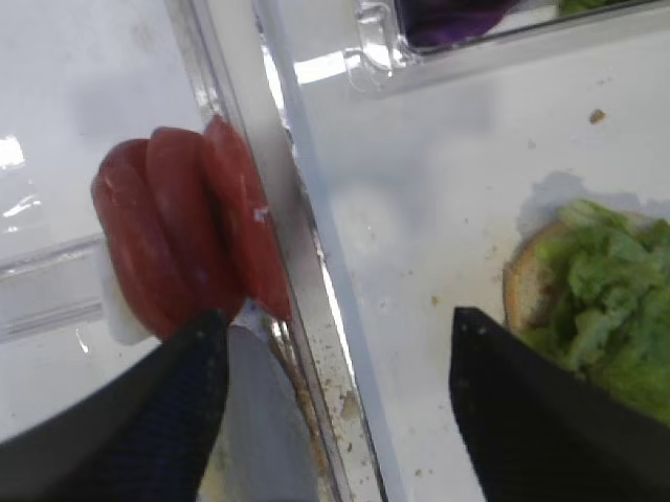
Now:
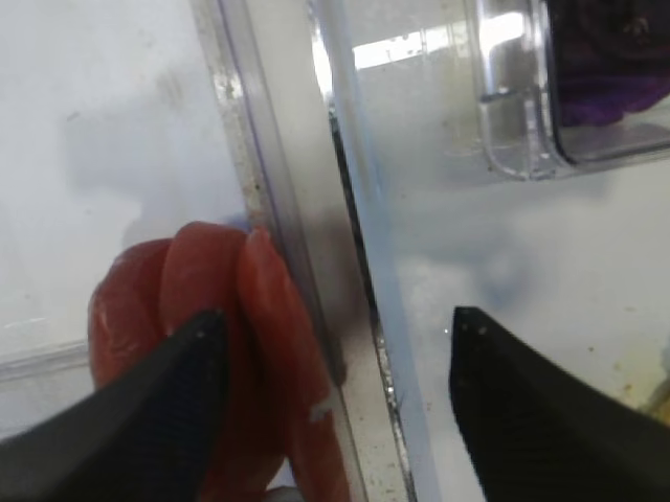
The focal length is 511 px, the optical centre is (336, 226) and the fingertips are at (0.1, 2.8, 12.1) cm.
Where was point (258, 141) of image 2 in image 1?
[211, 63]
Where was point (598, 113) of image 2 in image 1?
[447, 38]
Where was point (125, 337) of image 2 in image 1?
[123, 186]
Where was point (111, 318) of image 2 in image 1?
[113, 176]
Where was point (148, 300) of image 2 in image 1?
[138, 165]
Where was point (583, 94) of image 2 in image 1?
[437, 25]
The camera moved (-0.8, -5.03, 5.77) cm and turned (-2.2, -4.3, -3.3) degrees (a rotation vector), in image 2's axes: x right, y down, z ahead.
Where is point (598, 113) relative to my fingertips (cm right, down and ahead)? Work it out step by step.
In image 1: (447, 38)
Lens distortion: small
Corrected for the turn = (447, 38) rotated by (2.2, 4.3, 3.3) degrees = (502, 19)
Disparity in x = 502 − 598 = -96 px
Pixels from centre = 502 − 336 = 166 px
Depth = (focal length × move right − pixels from centre × move ahead) / disparity = (511 × (-0.8) − 166 × 5.77) / (-96) = (-408.8 − 957.82) / (-96) = -1366.62 / (-96) = 14.2 cm
Right of the camera = (x − centre x) × depth / focal length = (598 − 336) × 14.2 / 511 = 7.3 cm
Down from the camera = (y − centre y) × depth / focal length = (113 − 226) × 14.2 / 511 = -3.1 cm
Offset = (right, down, depth) − fingertips = (7.3, -3.1, 14.2) − (0.1, 2.8, 12.1) = (7.2, -5.9, 2.1) cm
Would the fingertips close on that exact spot? no
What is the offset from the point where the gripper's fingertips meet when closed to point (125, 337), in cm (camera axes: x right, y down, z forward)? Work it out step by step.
In image 1: (123, 186)
Lens distortion: small
Corrected for the turn = (123, 186) rotated by (2.2, 4.3, 3.3) degrees = (169, 157)
Disparity in y = 157 − 337 = -180 px
Pixels from centre = 157 − 226 = -69 px
Depth = (focal length × move down − pixels from centre × move ahead) / disparity = (511 × (-5.03) − (-69) × 5.77) / (-180) = (-2570.33 − (-398.13)) / (-180) = -2172.2 / (-180) = 12.1 cm
Right of the camera = (x − centre x) × depth / focal length = (125 − 336) × 12.1 / 511 = -5.0 cm
Down from the camera = (y − centre y) × depth / focal length = (337 − 226) × 12.1 / 511 = 2.6 cm
Offset = (right, down, depth) − fingertips = (-5.0, 2.6, 12.1) − (0.1, 2.8, 12.1) = (-5.1, -0.2, 0.0) cm
Would the fingertips close on that exact spot? no
